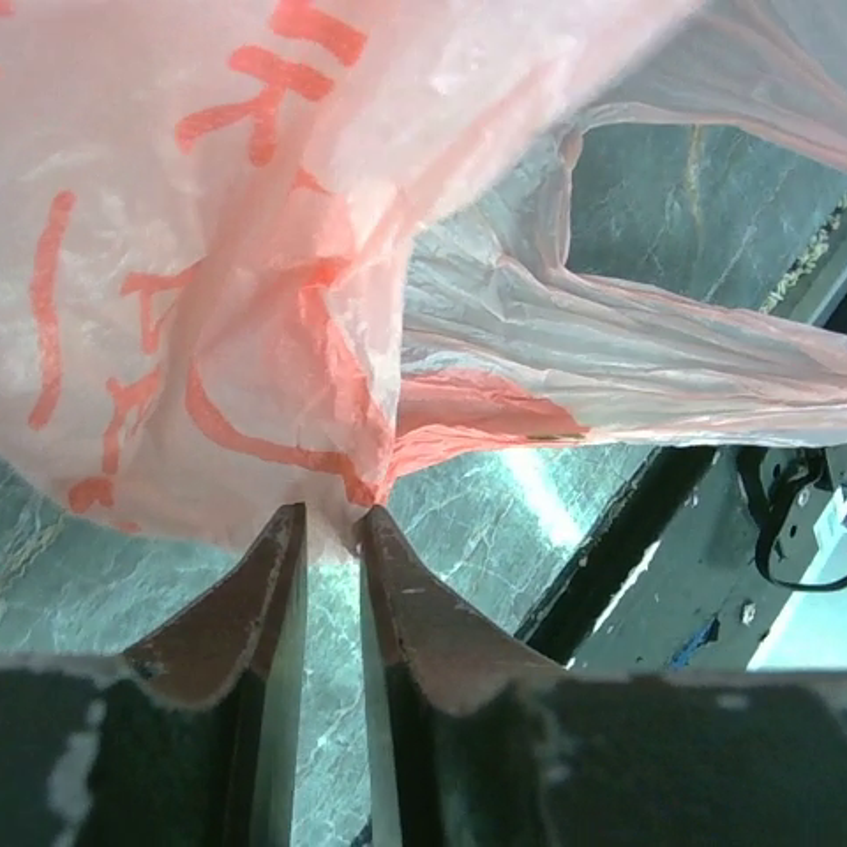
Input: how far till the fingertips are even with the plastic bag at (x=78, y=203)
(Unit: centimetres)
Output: Approx. 3.8cm.
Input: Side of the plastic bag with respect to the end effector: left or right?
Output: Left.
